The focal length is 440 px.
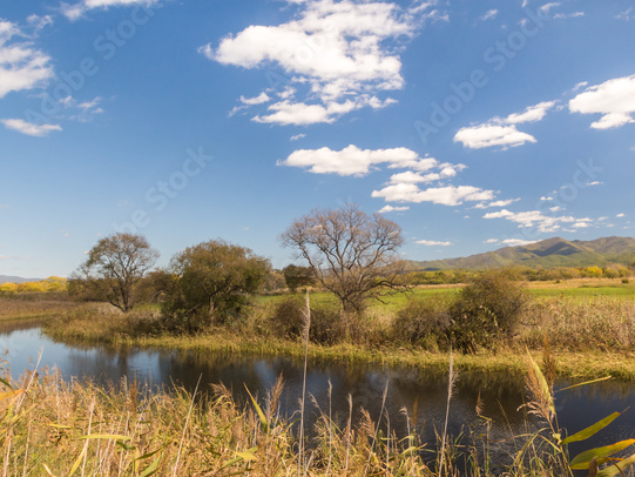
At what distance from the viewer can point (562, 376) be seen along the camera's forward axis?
580 inches

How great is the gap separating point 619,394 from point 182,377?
683 inches

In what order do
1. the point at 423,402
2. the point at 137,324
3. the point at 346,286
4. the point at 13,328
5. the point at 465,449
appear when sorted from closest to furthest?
the point at 465,449 → the point at 423,402 → the point at 346,286 → the point at 137,324 → the point at 13,328

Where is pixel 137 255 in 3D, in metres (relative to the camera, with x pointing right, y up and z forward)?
(-15.01, -1.62, 42.50)

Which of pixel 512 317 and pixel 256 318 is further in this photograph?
pixel 256 318

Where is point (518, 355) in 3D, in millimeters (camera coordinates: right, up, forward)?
(8610, -5057, 17542)

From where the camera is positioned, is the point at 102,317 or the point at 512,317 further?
the point at 102,317

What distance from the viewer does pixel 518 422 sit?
10985mm

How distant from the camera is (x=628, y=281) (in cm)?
4510

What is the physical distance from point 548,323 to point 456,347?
4.56m

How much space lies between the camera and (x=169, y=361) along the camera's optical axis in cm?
2537

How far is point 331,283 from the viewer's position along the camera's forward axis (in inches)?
1044

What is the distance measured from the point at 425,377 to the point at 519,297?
22.0 feet

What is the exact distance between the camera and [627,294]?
91.8ft

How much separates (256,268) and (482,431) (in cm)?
2305

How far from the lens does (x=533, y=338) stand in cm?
1868

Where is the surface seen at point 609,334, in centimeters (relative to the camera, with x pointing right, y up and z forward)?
(1277, -426, 1722)

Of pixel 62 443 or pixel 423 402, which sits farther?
pixel 423 402

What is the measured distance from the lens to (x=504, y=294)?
19996 mm

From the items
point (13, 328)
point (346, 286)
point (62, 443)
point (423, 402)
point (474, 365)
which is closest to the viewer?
point (62, 443)

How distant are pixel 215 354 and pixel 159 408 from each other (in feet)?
59.0

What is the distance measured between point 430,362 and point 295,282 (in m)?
13.2

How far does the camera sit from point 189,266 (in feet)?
107
